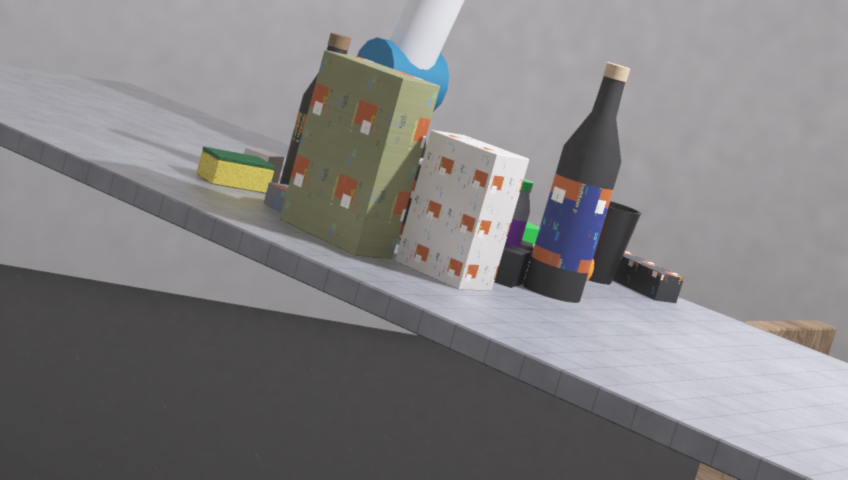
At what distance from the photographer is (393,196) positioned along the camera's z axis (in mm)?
2073

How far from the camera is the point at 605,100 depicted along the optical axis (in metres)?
2.125

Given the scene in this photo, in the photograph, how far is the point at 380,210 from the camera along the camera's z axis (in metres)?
2.066

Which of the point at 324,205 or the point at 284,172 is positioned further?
the point at 284,172

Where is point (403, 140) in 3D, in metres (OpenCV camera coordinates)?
(-0.025, -0.120, 2.056)

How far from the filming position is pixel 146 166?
7.477 feet

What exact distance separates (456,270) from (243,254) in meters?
0.254

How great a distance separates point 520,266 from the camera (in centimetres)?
214.3

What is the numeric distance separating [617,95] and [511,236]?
23.2cm

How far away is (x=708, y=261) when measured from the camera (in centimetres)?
582.2

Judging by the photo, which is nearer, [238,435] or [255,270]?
[238,435]

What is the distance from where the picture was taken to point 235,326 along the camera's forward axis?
4.919m

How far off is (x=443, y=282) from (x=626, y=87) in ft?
11.730

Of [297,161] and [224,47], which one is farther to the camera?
[224,47]

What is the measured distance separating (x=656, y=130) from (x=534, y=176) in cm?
45.8

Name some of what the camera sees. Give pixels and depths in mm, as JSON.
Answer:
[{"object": "box", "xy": [461, 211], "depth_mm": 2033}, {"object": "bottle", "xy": [579, 198], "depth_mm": 2122}]

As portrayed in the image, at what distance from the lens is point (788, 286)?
5.980 metres

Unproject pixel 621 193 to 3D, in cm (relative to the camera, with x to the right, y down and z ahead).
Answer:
(65.1, -15.3, 561.9)
